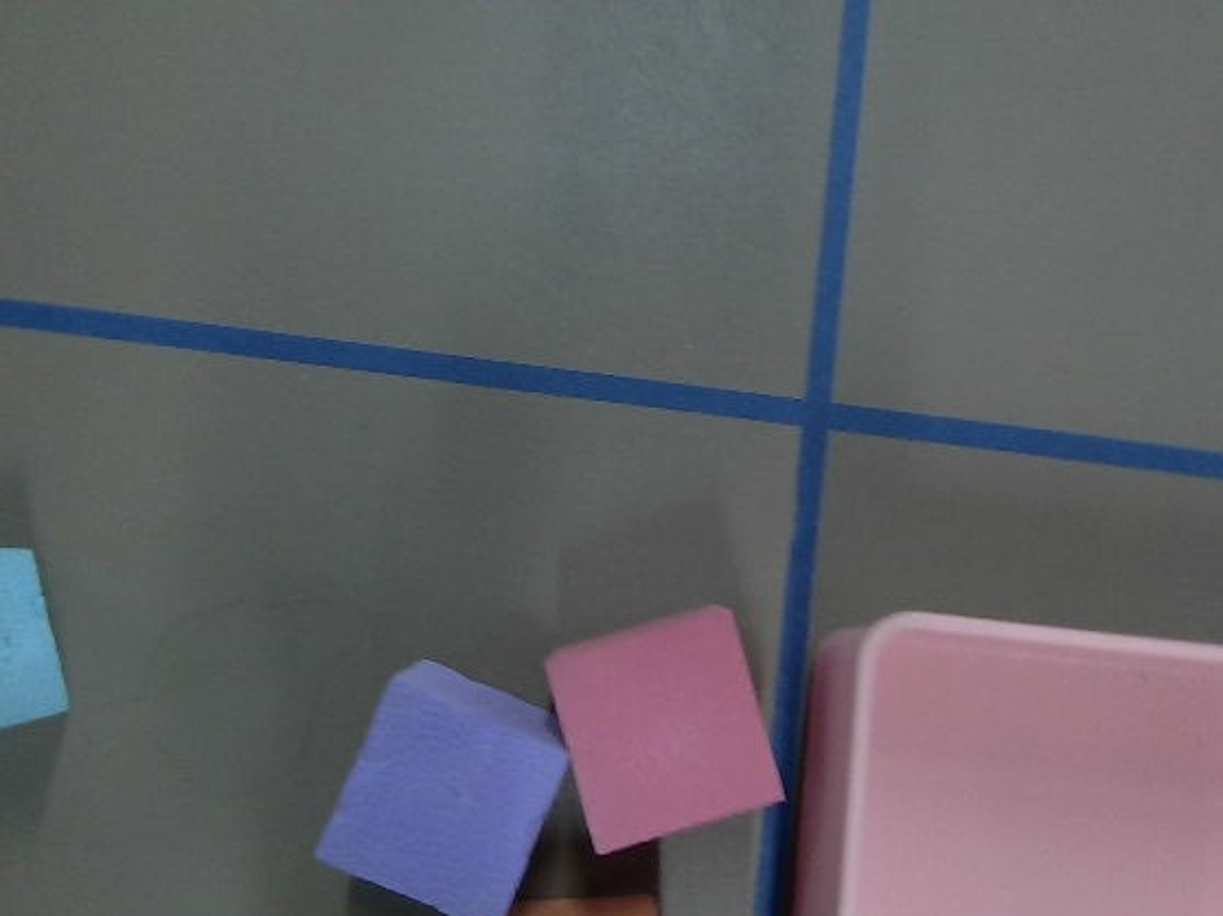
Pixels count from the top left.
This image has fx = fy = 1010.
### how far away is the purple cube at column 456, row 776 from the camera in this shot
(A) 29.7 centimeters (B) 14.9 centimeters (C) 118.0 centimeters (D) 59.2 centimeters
(A)

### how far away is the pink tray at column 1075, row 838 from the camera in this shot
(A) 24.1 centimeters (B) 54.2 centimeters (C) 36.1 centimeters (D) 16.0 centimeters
(C)

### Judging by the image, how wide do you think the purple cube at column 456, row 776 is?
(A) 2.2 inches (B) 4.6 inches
(A)

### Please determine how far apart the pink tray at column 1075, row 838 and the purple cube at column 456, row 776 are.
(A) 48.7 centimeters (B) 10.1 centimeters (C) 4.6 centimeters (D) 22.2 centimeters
(D)

